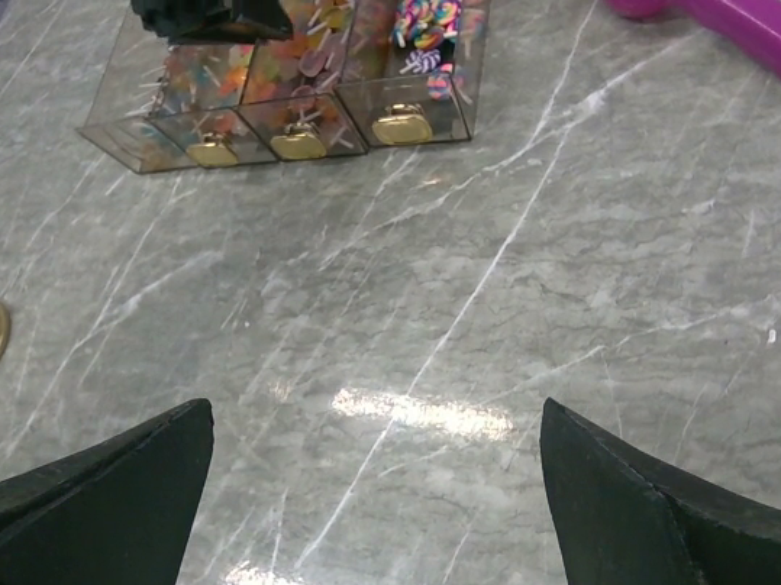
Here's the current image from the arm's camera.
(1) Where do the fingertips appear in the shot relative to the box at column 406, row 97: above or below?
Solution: Below
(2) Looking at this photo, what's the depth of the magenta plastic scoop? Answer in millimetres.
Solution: About 311 millimeters
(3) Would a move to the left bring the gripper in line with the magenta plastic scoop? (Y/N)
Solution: N
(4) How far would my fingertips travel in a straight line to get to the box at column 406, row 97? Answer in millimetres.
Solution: About 283 millimeters
